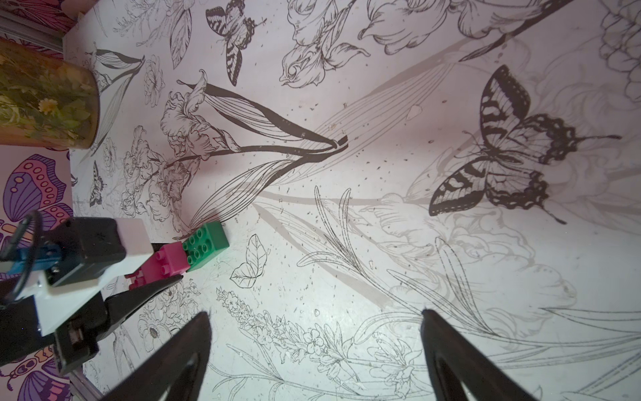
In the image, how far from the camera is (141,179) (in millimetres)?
348

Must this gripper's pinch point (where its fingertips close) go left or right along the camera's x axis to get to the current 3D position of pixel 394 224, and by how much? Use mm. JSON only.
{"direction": "right", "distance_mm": 58}

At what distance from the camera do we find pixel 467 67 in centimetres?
14.2

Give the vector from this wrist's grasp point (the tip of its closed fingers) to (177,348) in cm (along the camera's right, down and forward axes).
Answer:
(-4.7, -0.3, -2.0)

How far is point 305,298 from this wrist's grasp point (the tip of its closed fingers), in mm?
121

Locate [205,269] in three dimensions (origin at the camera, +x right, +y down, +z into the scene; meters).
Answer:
(-0.136, 0.085, 0.280)

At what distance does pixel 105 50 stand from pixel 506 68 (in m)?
0.569

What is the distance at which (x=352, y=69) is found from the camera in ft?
0.584

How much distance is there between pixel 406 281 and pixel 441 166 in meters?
0.081

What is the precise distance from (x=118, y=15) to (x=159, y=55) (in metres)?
0.148

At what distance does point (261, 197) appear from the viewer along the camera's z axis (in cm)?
23.0

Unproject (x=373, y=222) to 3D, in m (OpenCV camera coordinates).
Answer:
(0.046, 0.019, 0.175)

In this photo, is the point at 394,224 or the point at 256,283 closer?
the point at 394,224

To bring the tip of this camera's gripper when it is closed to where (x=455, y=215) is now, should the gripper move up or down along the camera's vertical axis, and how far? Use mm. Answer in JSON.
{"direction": "up", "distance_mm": 39}

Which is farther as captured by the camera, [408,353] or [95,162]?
[95,162]

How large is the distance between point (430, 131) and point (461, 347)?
123 mm

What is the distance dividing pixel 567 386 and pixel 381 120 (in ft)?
0.599

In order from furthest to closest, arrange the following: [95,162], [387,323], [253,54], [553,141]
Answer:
[95,162]
[253,54]
[387,323]
[553,141]

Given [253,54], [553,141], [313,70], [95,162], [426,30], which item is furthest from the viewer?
[95,162]

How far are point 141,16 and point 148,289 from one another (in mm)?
360

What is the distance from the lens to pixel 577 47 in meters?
0.118

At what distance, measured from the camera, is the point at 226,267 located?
0.261 metres

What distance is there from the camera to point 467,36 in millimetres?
141

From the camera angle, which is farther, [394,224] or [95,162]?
[95,162]

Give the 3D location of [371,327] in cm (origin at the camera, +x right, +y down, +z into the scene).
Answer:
(4.5, 9.8, 18.0)

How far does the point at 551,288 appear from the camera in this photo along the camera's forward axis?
127 millimetres

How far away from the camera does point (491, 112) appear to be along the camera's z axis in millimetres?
137
